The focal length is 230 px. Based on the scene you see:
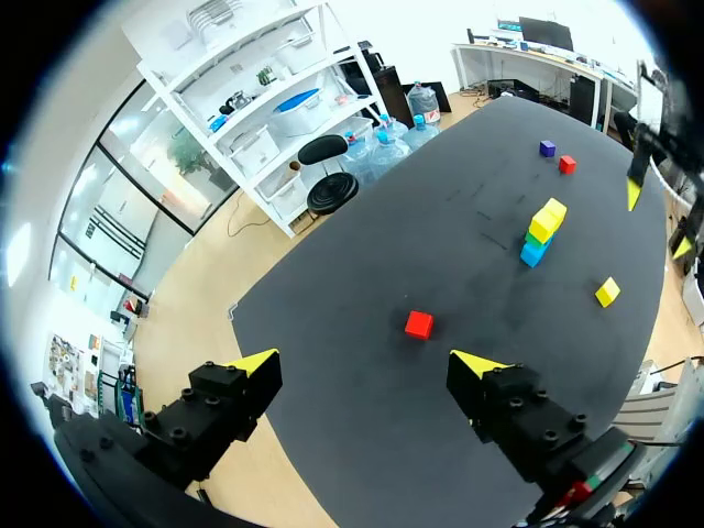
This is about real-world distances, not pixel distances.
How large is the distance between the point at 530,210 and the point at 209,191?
3448 mm

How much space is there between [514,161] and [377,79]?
159.3cm

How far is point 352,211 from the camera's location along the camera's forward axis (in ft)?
1.64

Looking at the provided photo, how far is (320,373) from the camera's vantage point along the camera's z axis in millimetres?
346

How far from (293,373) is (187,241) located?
342.7 centimetres

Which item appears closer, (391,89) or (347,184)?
(347,184)

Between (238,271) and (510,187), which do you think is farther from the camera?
(238,271)

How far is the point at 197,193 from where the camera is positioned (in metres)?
2.46

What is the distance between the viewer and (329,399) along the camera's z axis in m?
0.32

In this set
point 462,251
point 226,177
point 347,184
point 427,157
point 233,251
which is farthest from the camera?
point 226,177

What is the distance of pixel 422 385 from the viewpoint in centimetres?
28.3

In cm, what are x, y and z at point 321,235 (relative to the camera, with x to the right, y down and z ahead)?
(-9.0, -7.2, 49.9)

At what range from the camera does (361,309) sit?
1.238 ft

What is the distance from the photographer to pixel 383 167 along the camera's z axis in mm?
1267

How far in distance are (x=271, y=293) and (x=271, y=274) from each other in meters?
0.05

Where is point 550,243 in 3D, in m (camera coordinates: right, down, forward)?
(0.319, -0.043, 0.298)

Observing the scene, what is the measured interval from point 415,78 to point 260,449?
3.45m

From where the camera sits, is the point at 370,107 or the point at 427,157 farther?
the point at 370,107

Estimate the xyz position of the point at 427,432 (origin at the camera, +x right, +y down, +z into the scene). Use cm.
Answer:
(8.7, 22.1, 24.6)

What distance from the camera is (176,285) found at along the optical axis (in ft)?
7.43

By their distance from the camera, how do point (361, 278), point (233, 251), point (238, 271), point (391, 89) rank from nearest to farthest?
point (361, 278) < point (391, 89) < point (238, 271) < point (233, 251)

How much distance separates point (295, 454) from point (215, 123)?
58.62 inches

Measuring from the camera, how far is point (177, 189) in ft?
7.27
